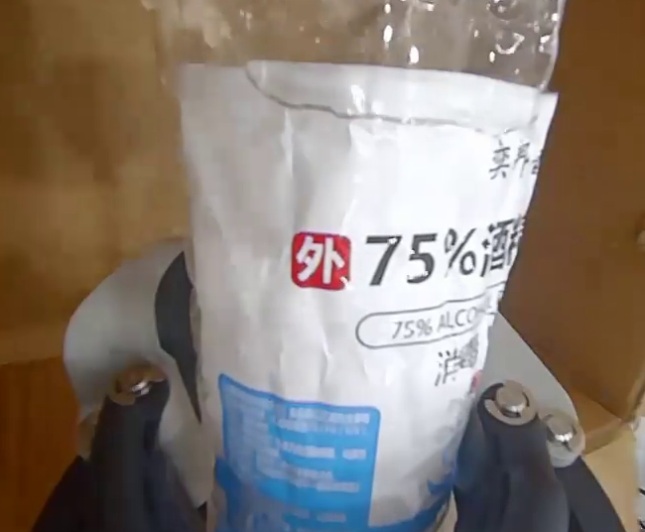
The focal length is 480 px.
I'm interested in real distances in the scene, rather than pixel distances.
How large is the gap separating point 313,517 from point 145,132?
7.79 inches

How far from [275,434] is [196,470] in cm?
2.5

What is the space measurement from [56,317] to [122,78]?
119mm

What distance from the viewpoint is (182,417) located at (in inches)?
3.56

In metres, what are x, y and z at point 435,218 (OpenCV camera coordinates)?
(0.015, -0.006, 0.064)

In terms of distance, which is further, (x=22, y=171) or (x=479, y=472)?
(x=22, y=171)

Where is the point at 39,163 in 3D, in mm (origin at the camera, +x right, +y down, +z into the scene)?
(-125, -45, 207)

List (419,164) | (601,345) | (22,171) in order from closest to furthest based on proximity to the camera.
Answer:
(419,164) < (22,171) < (601,345)

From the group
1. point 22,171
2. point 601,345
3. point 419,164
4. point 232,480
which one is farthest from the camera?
point 601,345

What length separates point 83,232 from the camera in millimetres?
227

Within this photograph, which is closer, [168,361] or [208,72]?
[208,72]

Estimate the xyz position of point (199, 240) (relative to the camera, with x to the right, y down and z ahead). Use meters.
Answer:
(-0.019, -0.004, 0.074)

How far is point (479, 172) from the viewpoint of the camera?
0.064 m

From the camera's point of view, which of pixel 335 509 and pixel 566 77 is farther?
pixel 566 77

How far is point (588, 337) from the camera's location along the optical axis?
0.266m

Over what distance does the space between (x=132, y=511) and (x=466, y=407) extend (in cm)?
5.8

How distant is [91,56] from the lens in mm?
202

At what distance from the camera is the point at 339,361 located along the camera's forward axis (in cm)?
6.9

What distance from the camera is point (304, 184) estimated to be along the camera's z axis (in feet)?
0.199

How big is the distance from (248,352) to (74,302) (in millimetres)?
198

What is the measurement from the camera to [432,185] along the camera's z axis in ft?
0.204

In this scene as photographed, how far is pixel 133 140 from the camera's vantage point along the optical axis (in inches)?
8.78

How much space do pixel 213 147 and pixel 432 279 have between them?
3.5 centimetres
